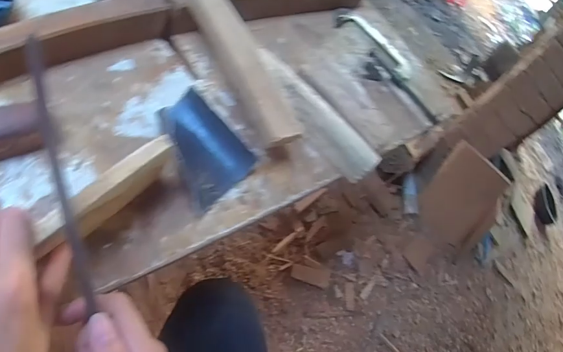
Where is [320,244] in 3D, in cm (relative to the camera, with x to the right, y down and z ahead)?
(13.0, 21.2, 126.6)

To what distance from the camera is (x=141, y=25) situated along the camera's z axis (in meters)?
0.39

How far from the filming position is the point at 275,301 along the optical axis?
114.8 centimetres

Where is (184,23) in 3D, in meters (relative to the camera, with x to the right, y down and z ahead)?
(-0.101, -0.178, 0.430)

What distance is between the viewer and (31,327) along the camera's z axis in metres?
0.17

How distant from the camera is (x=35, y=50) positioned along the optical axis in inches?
12.34

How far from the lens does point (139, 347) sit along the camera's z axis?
0.23 meters

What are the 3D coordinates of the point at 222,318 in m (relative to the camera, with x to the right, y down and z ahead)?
(-0.072, 0.184, 0.494)

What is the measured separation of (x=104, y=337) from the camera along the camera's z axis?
214 mm

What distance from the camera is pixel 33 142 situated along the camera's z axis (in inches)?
11.63

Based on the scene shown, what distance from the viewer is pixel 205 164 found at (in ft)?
1.18

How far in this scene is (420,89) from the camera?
604 millimetres
